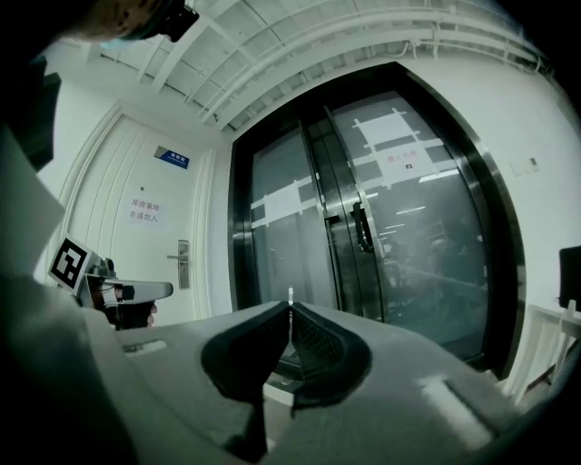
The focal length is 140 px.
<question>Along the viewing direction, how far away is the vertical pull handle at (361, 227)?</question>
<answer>Its depth is about 59.6 centimetres.</answer>
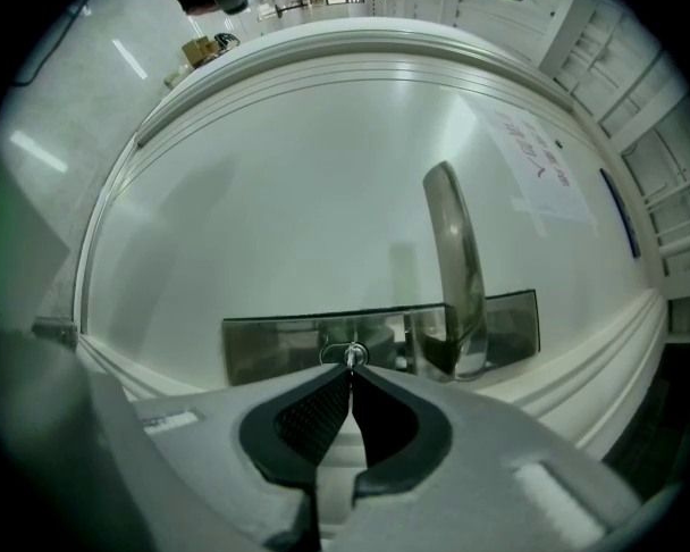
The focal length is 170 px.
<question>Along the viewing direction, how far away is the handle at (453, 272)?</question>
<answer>Its depth is about 8.6 centimetres.</answer>
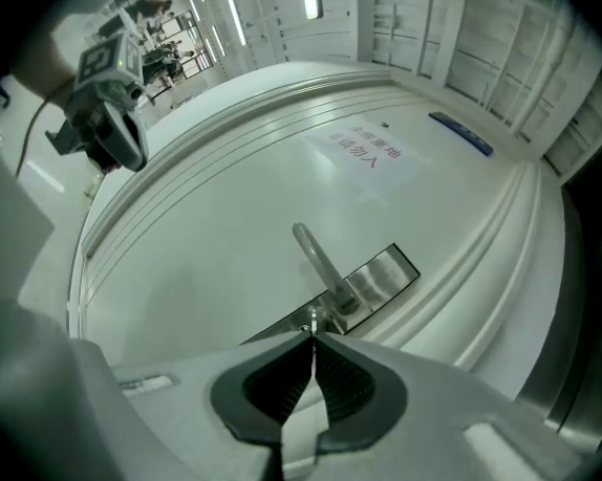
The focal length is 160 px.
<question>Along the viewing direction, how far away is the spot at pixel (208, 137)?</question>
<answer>Its depth is about 54.1 centimetres.</answer>
